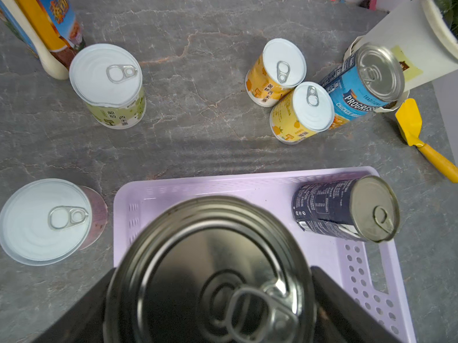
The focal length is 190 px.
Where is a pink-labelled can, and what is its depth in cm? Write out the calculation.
Position in the image: (52, 221)
Edges: (32, 182), (68, 255)
Apparent span = √((68 − 32)² + (255 − 182)²) = 81 px
Actual span ≈ 7.4 cm
Depth = focal length × actual span ÷ apparent span = 190 × 7.4 ÷ 81 = 17.4 cm
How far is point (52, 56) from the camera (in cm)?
22.3
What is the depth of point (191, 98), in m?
0.31
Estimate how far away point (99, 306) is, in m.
0.07
